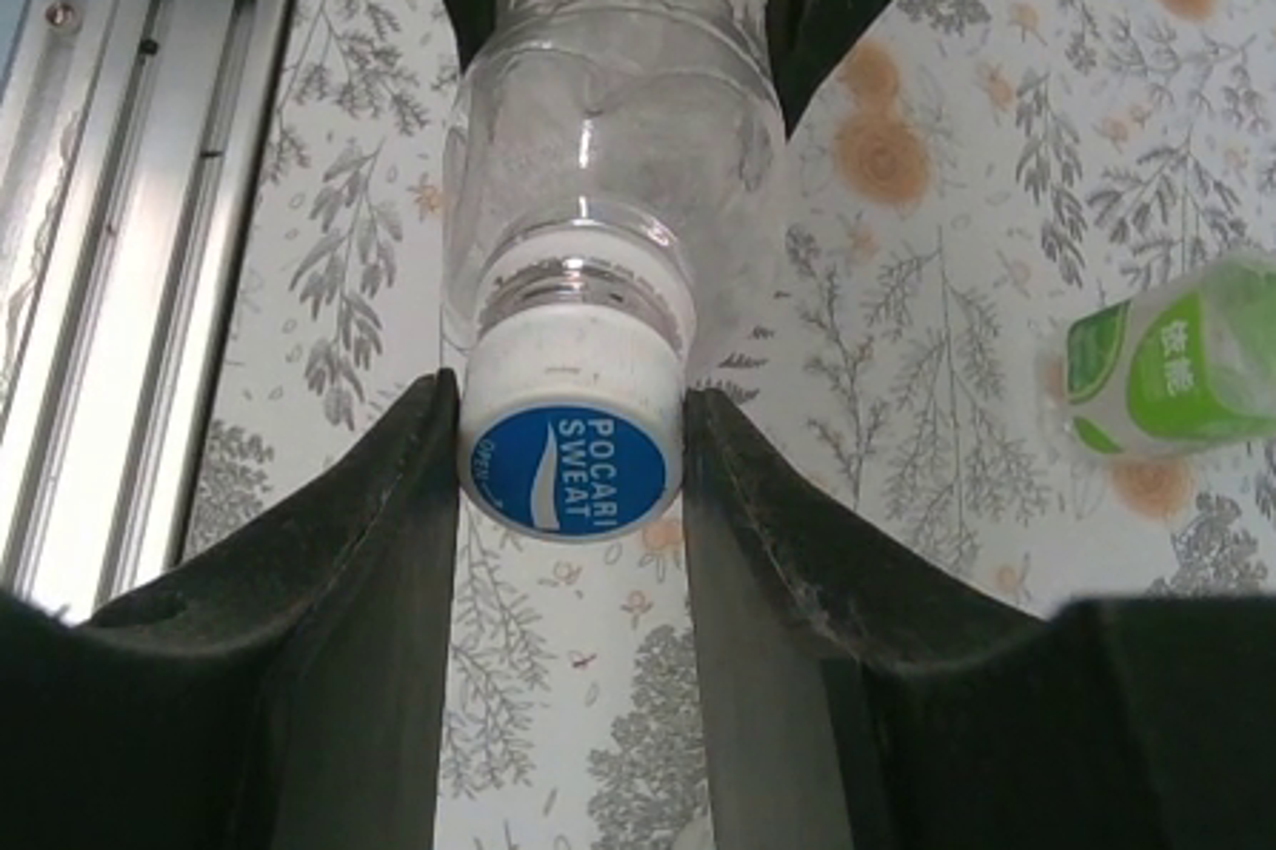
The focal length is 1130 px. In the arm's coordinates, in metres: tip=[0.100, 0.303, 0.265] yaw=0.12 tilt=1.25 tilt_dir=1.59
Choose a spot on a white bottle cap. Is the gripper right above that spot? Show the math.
White bottle cap: at (572, 392)
Spot straight below the gripper: (574, 410)
Error right in the picture: about -0.004 m
Error up in the picture: about -0.002 m
Picture right, in the arm's axes = (cos(yaw), sin(yaw)) = (cos(0.12), sin(0.12)) = (0.993, 0.120)
Picture up, in the arm's axes = (-sin(yaw), cos(yaw)) = (-0.120, 0.993)
Move = error right * picture right + error up * picture up = -0.004 * (0.993, 0.120) + (-0.002) * (-0.120, 0.993) = (-0.004, -0.002) m
Target = tip + move = (0.100, 0.303) + (-0.004, -0.002) = (0.096, 0.301) m
Length of the move = sqrt((-0.004)^2 + (-0.002)^2) = 0.004 m
Lined up (within 0.02 m)? 0.004 < 0.02, so yes
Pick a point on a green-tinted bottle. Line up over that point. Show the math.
Green-tinted bottle: at (1263, 343)
Spot straight below the gripper: (574, 410)
Error right in the picture: about 0.272 m
Error up in the picture: about 0.074 m
Picture right, in the arm's axes = (cos(yaw), sin(yaw)) = (cos(0.12), sin(0.12)) = (0.993, 0.120)
Picture up, in the arm's axes = (-sin(yaw), cos(yaw)) = (-0.120, 0.993)
Move = error right * picture right + error up * picture up = 0.272 * (0.993, 0.120) + 0.074 * (-0.120, 0.993) = (0.261, 0.106) m
Target = tip + move = (0.100, 0.303) + (0.261, 0.106) = (0.361, 0.409) m
Length of the move = sqrt(0.261^2 + 0.106^2) = 0.282 m
Lined up before the move (within 0.02 m)? 0.282 >= 0.02, so no
